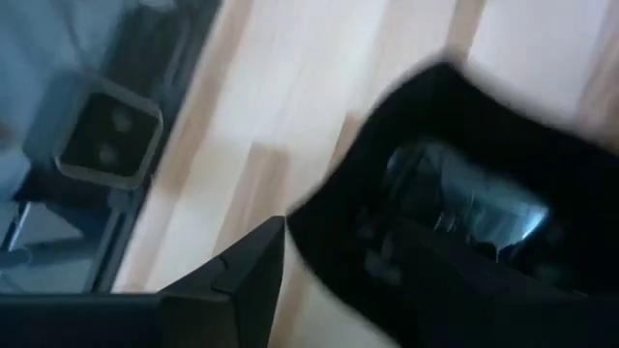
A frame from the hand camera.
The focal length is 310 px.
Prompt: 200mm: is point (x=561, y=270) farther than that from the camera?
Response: no

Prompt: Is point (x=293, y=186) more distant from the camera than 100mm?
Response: yes

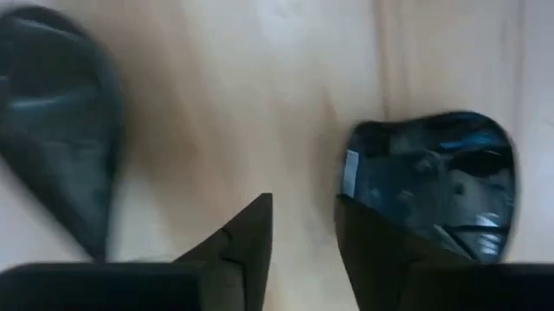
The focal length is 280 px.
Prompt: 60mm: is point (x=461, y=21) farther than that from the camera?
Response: yes

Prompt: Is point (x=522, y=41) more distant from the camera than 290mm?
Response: no

